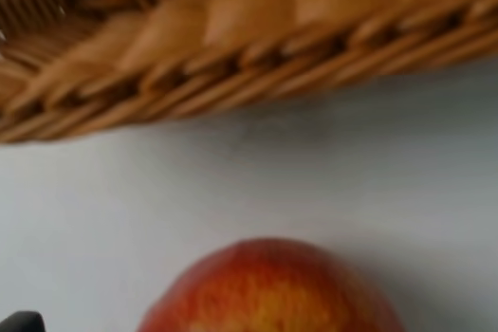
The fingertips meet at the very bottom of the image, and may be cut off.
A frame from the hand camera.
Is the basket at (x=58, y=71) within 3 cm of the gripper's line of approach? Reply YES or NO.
NO.
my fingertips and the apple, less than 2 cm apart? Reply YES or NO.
YES.
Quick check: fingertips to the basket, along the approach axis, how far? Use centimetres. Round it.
4 cm.
